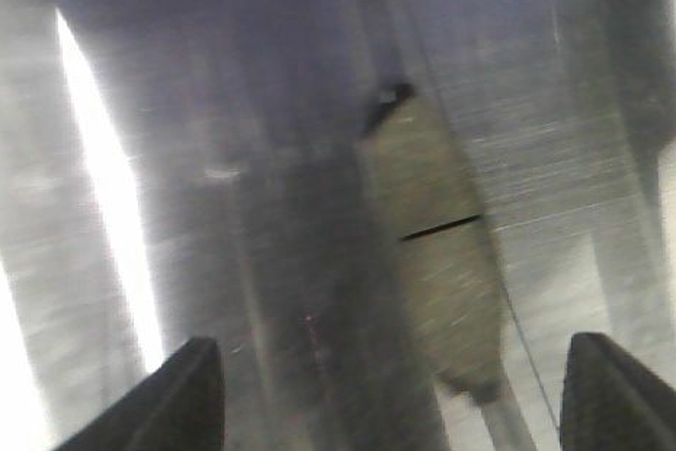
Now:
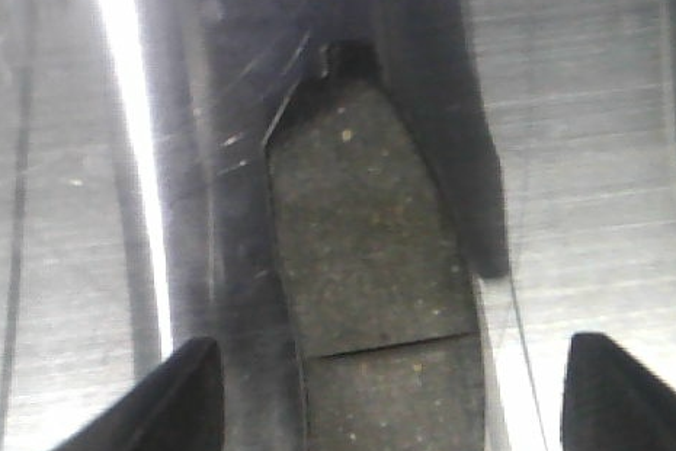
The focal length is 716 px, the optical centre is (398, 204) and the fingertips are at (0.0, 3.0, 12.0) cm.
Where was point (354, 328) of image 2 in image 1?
[419, 218]
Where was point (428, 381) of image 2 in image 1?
[463, 242]
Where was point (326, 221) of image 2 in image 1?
[400, 163]
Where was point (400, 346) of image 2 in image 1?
[445, 226]
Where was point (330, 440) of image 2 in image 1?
[414, 282]
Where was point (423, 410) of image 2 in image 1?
[462, 259]
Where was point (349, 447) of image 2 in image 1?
[425, 285]
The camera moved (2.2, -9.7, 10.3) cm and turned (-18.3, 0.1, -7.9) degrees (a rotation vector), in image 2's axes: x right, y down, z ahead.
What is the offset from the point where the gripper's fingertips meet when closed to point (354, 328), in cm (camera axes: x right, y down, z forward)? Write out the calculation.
In image 1: (419, 218)
Lens distortion: small
With the camera's turn undone = (419, 218) rotated by (18.3, -0.1, 7.9) degrees = (433, -14)
Shift in y = -14 − 328 = -342 px
Pixels from centre = -14 − 204 = -218 px
Depth = (focal length × move down − pixels from centre × move ahead) / shift = (716 × (-9.7) − (-218) × 10.3) / (-342) = (-6945.2 − (-2245.4)) / (-342) = -4699.8 / (-342) = 13.7 cm
Right of the camera = (x − centre x) × depth / focal length = (354 − 398) × 13.7 / 716 = -0.8 cm
Down from the camera = (y − centre y) × depth / focal length = (328 − 204) × 13.7 / 716 = 2.4 cm
From the fingertips = (right, down, depth) − fingertips = (-0.8, 2.4, 13.7) − (0.0, 3.0, 12.0) = (-0.8, -0.6, 1.7) cm
Between the fingers? no
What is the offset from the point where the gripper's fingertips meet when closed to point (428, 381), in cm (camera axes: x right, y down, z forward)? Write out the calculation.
In image 1: (463, 242)
Lens distortion: small
With the camera's turn undone = (463, 242) rotated by (18.3, -0.1, 7.9) degrees = (474, 18)
Shift in y = 18 − 381 = -363 px
Pixels from centre = 18 − 204 = -186 px
Depth = (focal length × move down − pixels from centre × move ahead) / shift = (716 × (-9.7) − (-186) × 10.3) / (-363) = (-6945.2 − (-1915.8)) / (-363) = -5029.4 / (-363) = 13.9 cm
Right of the camera = (x − centre x) × depth / focal length = (428 − 398) × 13.9 / 716 = 0.6 cm
Down from the camera = (y − centre y) × depth / focal length = (381 − 204) × 13.9 / 716 = 3.4 cm
From the fingertips = (right, down, depth) − fingertips = (0.6, 3.4, 13.9) − (0.0, 3.0, 12.0) = (0.6, 0.4, 1.9) cm
Between the fingers? no
